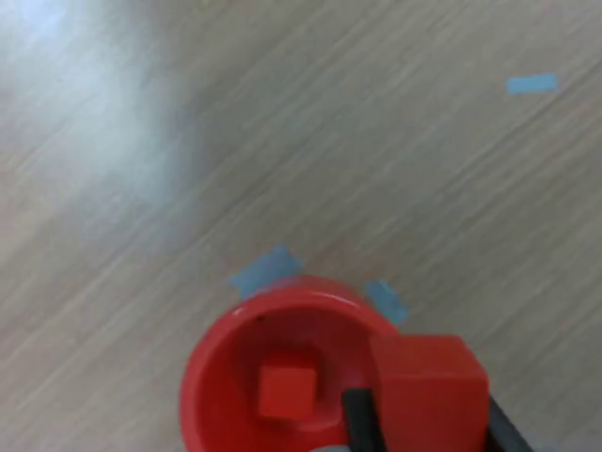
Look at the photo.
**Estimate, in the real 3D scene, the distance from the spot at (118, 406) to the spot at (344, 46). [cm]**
21.4

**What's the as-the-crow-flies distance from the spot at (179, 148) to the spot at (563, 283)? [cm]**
20.3

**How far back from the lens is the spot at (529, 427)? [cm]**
29.8

